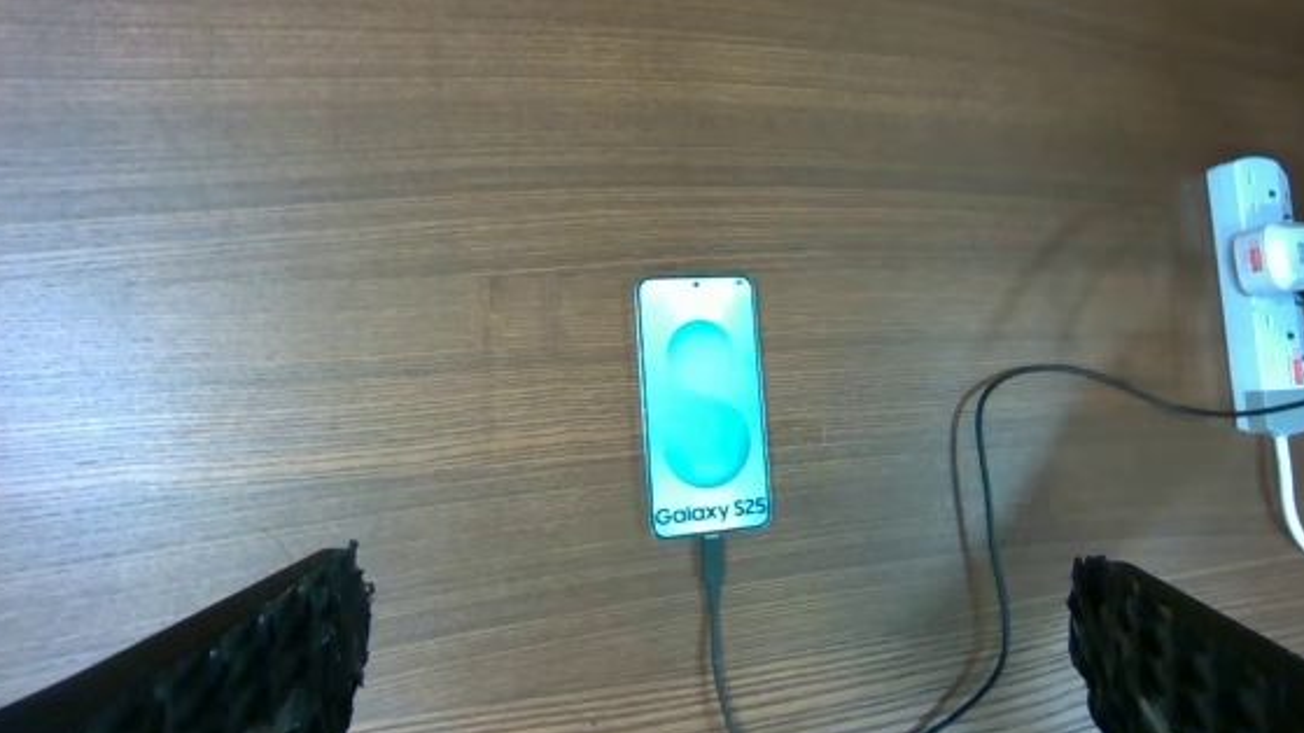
From the camera's viewpoint, would 'go right of the phone' be a good hint for finding the white adapter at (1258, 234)?
Yes.
Which side of the white adapter, right or left in the camera view, faces away from the phone?
Right.
